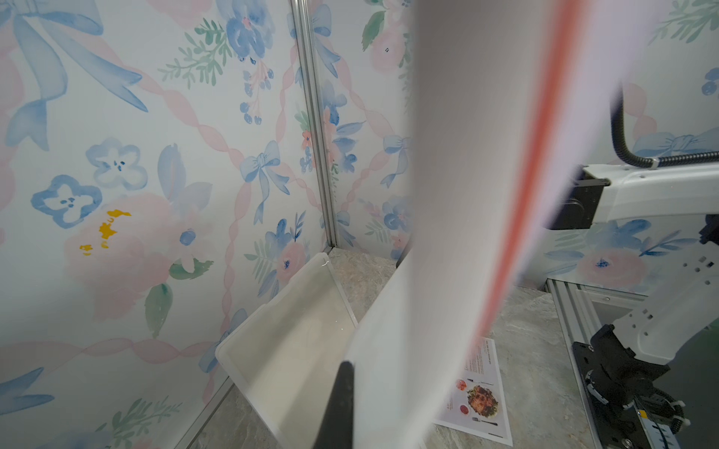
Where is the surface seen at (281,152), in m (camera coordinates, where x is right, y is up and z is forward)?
(-0.200, 0.195, 0.685)

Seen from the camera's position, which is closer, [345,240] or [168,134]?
[168,134]

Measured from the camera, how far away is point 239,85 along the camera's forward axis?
21.02 inches

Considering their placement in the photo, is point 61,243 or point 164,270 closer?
point 61,243

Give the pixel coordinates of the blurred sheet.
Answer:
(467,195)

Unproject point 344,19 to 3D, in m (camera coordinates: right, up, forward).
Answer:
(-0.024, 0.493, 0.629)

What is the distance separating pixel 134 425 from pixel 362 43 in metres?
0.891

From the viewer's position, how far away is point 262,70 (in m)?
0.581

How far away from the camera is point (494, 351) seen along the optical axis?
0.602m

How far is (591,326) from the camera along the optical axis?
638 mm

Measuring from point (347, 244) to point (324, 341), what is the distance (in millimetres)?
568

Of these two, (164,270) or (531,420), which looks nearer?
(164,270)

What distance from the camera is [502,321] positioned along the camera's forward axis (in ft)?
2.190

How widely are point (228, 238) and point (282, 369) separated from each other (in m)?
0.304

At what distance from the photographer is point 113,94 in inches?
13.82

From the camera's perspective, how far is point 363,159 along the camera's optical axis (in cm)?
81.3

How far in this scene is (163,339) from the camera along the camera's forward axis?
464mm

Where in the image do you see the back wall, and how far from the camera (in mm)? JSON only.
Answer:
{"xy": [367, 165], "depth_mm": 818}

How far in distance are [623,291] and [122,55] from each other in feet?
3.978
